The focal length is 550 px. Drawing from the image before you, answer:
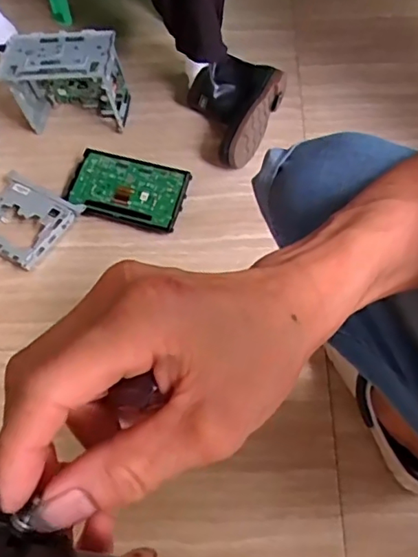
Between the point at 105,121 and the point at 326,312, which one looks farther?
the point at 105,121

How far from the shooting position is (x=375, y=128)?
1.00 metres

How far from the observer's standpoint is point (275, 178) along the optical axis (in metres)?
0.41

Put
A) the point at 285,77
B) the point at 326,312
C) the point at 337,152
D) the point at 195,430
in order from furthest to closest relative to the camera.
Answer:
the point at 285,77, the point at 337,152, the point at 326,312, the point at 195,430

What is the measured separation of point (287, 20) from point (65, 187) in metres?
0.60

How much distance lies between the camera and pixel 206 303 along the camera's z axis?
0.20m

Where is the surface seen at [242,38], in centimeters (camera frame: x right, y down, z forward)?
(6.9, -49.9, 111.2)

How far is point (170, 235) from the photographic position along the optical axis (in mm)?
916

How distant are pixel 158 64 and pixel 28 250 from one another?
480 millimetres

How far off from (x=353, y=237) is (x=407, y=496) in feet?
1.84

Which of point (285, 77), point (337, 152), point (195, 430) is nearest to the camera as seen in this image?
point (195, 430)

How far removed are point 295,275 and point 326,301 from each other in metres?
0.02

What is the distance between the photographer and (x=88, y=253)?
36.46 inches

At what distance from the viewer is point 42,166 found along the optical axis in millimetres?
1019

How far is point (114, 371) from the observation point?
185 millimetres

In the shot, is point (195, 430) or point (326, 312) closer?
point (195, 430)

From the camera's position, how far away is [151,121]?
40.99 inches

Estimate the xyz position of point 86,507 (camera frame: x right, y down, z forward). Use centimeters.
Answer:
(-4.2, 7.8, 19.3)

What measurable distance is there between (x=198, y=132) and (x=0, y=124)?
0.39 metres

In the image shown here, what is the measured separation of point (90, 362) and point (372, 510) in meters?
0.64

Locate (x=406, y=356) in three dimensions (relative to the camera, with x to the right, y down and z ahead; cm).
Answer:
(14.3, 5.6, 39.4)

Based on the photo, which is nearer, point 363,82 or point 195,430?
point 195,430

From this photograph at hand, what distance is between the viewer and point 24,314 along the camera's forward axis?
880 mm
